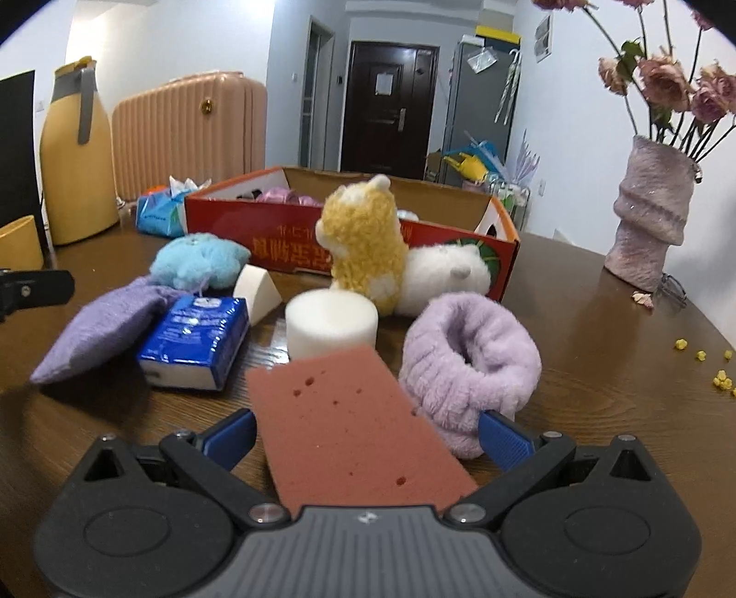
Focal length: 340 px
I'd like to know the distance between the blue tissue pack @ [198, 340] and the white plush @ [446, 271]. It comes to 17.0 centimetres.
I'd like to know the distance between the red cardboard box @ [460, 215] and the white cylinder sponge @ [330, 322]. It comes to 33.7 centimetres.
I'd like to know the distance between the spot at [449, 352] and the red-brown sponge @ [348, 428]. It comes to 6.7 centimetres.
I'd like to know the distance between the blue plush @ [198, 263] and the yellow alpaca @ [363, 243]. It comes to 14.7 centimetres.
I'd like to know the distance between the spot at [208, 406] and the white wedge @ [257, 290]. It comes to 9.5 centimetres.
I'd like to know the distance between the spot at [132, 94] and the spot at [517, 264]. It comes to 383.6 centimetres.
